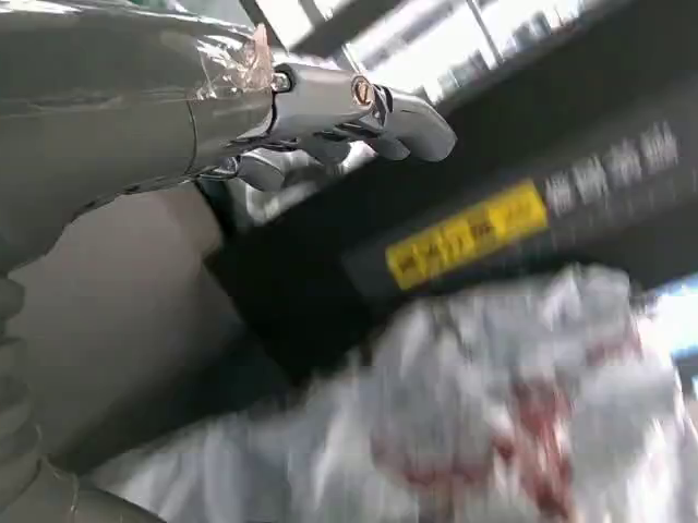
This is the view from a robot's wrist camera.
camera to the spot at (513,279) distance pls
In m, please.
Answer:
Approximately 0.283 m.
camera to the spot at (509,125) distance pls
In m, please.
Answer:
Approximately 0.253 m.
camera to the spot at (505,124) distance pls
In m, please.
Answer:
Approximately 0.253 m.
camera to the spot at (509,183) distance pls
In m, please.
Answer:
Approximately 0.263 m.
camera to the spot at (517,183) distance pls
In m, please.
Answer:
Approximately 0.263 m.
